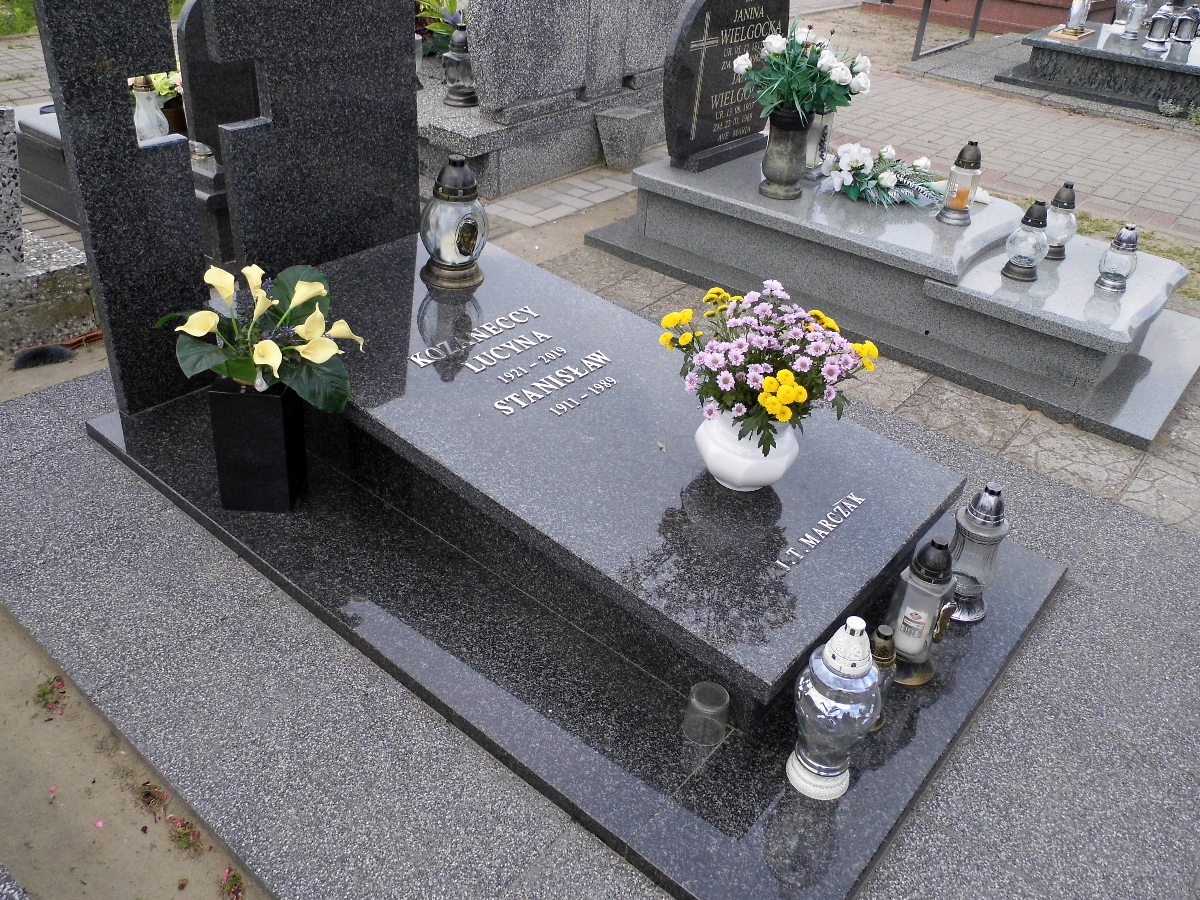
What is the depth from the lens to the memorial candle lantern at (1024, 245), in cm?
296.8
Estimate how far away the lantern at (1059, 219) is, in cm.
314.2
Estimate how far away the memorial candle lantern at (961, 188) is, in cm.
321.7
